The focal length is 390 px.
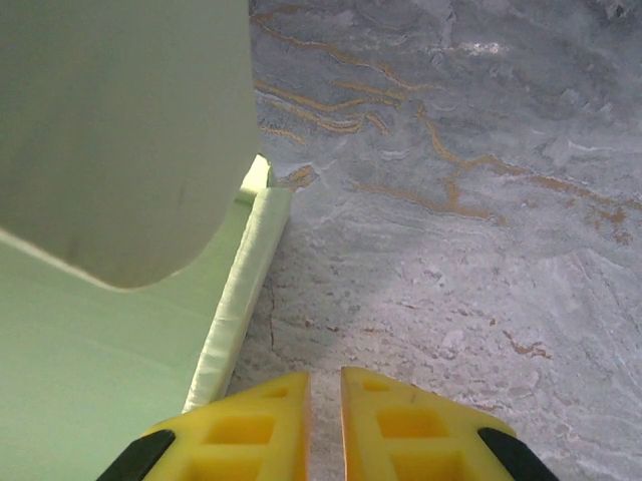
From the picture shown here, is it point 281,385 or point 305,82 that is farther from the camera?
point 305,82

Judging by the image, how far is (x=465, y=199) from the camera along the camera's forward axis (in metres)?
0.119

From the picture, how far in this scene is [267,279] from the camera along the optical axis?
11.9 centimetres

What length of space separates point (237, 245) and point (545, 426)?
108 mm

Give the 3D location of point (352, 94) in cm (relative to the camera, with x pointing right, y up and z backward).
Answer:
(0.9, 4.5, -12.0)

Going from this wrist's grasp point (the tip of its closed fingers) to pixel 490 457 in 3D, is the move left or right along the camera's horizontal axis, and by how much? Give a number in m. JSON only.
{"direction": "right", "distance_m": 0.023}

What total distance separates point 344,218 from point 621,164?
0.286 ft

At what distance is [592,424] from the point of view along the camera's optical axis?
0.386ft

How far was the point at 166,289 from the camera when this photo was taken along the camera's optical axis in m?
0.119

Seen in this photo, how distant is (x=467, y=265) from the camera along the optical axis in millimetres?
119

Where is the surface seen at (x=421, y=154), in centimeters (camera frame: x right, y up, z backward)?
(3.0, 2.6, -12.0)

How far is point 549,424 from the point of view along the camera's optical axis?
11.8 cm

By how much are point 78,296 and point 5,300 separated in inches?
0.92

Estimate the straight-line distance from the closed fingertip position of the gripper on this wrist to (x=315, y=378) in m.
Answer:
0.025

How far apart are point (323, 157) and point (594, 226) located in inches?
3.38

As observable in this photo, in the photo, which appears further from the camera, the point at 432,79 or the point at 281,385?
the point at 432,79

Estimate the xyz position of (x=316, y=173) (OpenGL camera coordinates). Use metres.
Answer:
(-0.002, 0.020, -0.119)

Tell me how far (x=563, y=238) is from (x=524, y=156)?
0.028 metres

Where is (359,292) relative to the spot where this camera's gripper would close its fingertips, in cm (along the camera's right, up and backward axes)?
(1.0, 2.0, -2.5)

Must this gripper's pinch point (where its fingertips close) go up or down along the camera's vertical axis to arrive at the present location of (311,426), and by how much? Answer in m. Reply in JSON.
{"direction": "down", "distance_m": 0.020}

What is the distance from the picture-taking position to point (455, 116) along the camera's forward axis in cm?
12.0

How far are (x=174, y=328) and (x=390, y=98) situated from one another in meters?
0.096

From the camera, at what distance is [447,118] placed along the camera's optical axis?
120 mm

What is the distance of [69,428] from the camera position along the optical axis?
11.8 centimetres
